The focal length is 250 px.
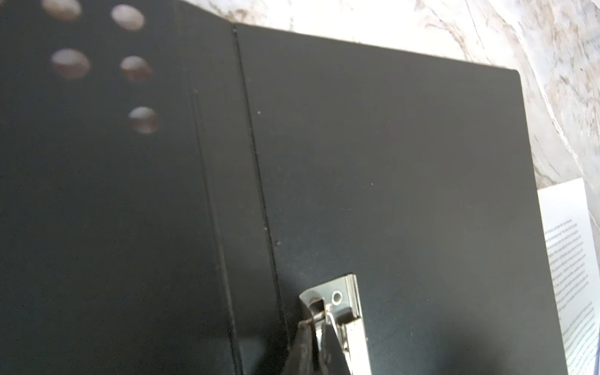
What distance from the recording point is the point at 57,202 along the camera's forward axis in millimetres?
73

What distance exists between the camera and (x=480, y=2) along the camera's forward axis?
0.200 meters

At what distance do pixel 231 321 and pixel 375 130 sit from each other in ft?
0.340

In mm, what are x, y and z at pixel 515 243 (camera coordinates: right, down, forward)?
(163, 40, 177)

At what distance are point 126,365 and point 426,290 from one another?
0.434 ft

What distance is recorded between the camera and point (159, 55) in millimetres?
88

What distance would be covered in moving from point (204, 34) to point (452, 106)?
151mm

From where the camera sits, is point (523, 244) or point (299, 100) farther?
point (523, 244)

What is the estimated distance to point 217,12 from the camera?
0.102 metres

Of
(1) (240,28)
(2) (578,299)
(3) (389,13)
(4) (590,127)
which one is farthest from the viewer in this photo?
(4) (590,127)

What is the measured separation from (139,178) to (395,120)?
0.121 meters

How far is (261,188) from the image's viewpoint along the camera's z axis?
0.099 meters

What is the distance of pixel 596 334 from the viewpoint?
230mm

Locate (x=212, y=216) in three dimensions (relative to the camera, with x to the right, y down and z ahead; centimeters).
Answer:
(-3.0, 1.0, 8.9)

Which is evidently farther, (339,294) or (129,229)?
(339,294)

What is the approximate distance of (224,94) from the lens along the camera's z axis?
97 mm

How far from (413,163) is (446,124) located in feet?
0.142

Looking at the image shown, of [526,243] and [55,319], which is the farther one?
[526,243]

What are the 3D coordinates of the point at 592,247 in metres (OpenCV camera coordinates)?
(0.321, 0.061, 0.251)

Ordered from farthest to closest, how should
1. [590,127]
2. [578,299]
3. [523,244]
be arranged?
[590,127]
[578,299]
[523,244]

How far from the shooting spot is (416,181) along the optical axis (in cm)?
13.7

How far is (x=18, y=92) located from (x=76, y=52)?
0.057 ft

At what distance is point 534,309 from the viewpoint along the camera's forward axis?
7.03 inches
